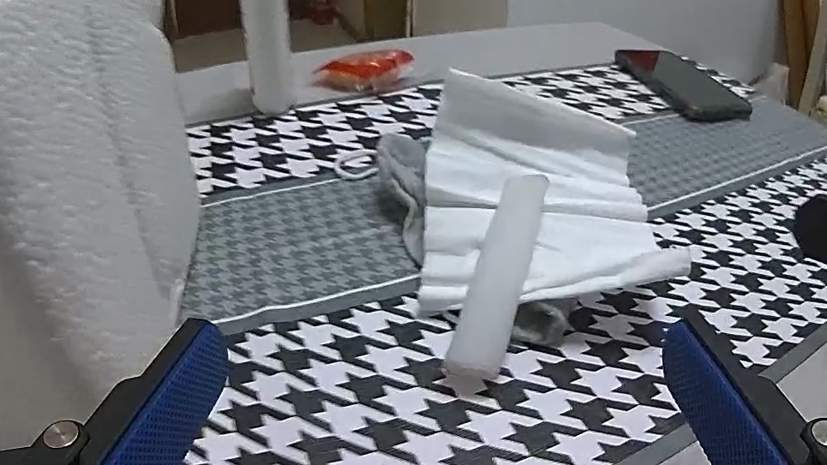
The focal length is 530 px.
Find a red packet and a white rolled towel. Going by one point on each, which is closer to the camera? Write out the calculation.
Red packet: at (364, 68), depth ≈ 45.4 cm
White rolled towel: at (498, 271), depth ≈ 21.6 cm
Compare the depths: 21.6 < 45.4
Closer: white rolled towel
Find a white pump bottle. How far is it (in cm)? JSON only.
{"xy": [262, 15], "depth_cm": 37.6}
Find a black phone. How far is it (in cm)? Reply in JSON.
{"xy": [686, 85], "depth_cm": 45.9}
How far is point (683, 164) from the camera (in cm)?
34.9
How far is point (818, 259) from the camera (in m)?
0.120
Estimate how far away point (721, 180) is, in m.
0.332
